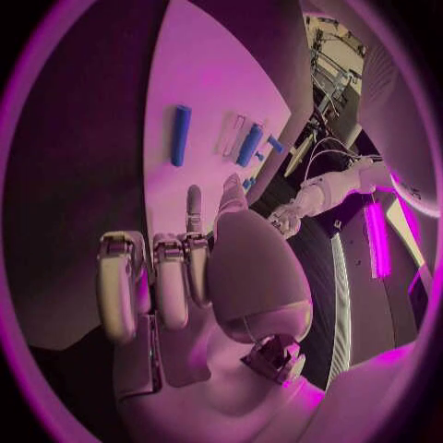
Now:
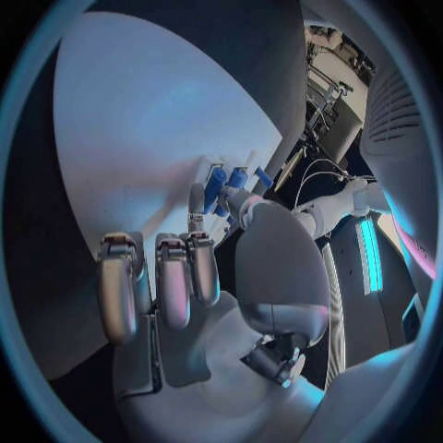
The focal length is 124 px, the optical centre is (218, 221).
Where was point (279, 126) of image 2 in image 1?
[288, 102]
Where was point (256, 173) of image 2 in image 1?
[269, 140]
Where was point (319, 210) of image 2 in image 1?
[327, 184]
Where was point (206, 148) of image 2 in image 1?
[234, 104]
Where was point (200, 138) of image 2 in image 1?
[231, 96]
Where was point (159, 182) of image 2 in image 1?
[203, 120]
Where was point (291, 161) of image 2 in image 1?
[300, 147]
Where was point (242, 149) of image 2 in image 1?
[258, 113]
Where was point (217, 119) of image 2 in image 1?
[242, 84]
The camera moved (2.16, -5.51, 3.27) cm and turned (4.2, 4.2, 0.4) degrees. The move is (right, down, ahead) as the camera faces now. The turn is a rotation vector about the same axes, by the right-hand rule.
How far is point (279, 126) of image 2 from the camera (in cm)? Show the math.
Same point in image 1: (288, 102)
Lens distortion: too large to triangulate
Depth by eye ≈ 21.6 cm
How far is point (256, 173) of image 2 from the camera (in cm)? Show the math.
Same point in image 1: (269, 140)
Lens distortion: too large to triangulate
Depth by eye ≈ 24.5 cm
